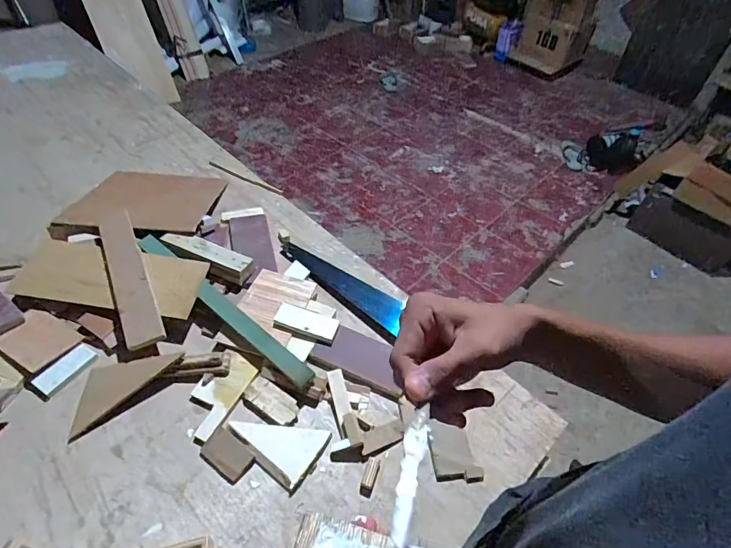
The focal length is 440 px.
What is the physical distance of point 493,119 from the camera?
2722mm

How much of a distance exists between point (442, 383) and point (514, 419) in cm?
60.6

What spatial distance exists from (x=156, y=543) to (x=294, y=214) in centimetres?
78.0

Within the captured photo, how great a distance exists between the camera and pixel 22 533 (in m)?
0.639

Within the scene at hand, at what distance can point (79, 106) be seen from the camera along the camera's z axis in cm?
151.5

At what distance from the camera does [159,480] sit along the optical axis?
70.4 centimetres

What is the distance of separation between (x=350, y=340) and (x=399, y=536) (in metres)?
0.659

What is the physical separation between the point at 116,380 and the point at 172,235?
0.346m

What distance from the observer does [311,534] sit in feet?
0.745

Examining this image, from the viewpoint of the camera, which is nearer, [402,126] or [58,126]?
[58,126]

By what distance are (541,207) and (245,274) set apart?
1677 mm

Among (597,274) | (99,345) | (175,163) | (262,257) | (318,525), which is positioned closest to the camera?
(318,525)

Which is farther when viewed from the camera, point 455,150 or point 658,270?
point 455,150

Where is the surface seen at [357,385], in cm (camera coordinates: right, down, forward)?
(-1.5, 21.0, 83.1)

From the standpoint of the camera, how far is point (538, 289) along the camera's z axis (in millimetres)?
1883

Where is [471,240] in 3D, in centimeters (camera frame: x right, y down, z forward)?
(47.6, -15.2, 199.4)

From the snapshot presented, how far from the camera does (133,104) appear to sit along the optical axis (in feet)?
5.036

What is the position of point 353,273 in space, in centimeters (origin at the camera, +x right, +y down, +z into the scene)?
(-2.7, -0.2, 103.1)

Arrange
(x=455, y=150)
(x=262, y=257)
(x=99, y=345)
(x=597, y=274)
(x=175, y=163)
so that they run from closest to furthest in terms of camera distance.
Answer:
(x=99, y=345)
(x=262, y=257)
(x=175, y=163)
(x=597, y=274)
(x=455, y=150)

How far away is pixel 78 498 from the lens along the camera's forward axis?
2.224ft

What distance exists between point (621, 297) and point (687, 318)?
0.895 ft

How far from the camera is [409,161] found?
2407mm

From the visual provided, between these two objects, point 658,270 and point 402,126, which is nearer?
point 658,270
